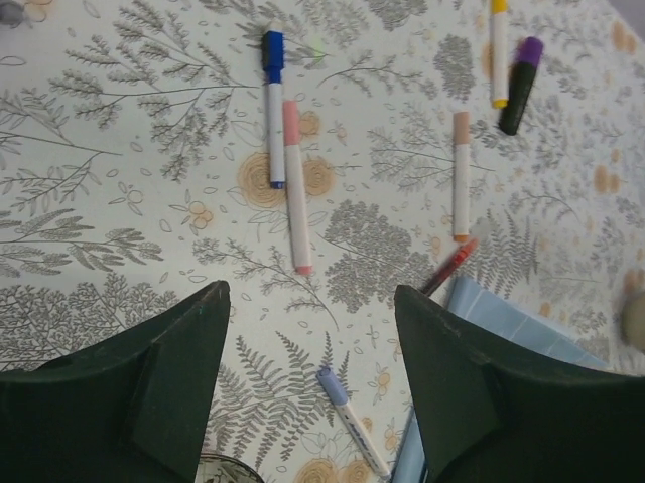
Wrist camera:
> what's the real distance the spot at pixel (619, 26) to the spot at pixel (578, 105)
Roughly 15.7 centimeters.
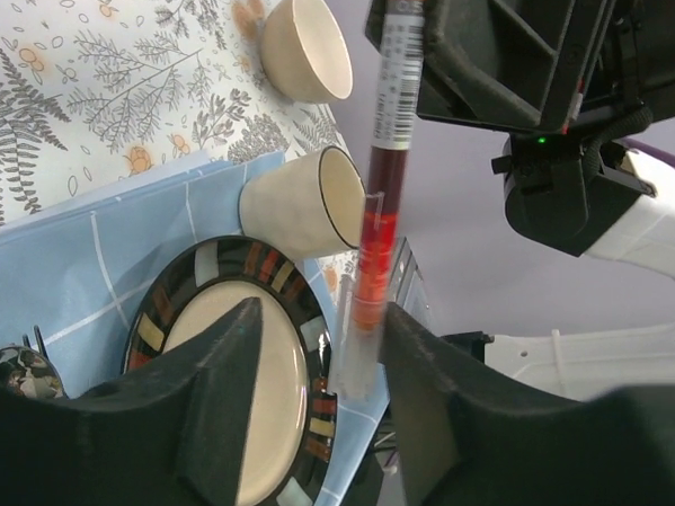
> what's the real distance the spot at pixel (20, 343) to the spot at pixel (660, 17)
Roughly 33.3 centimeters.
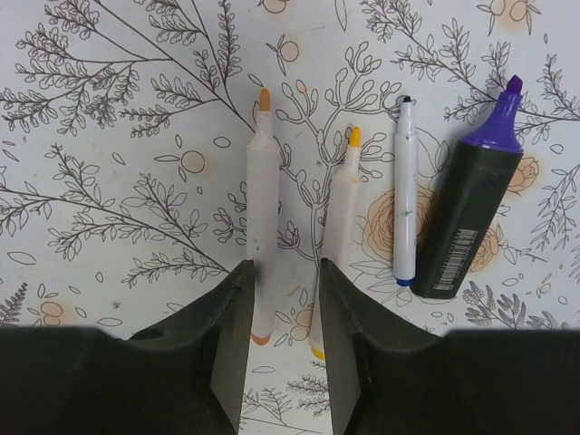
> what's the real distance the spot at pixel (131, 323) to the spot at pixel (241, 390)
Roughly 8.0 centimeters.
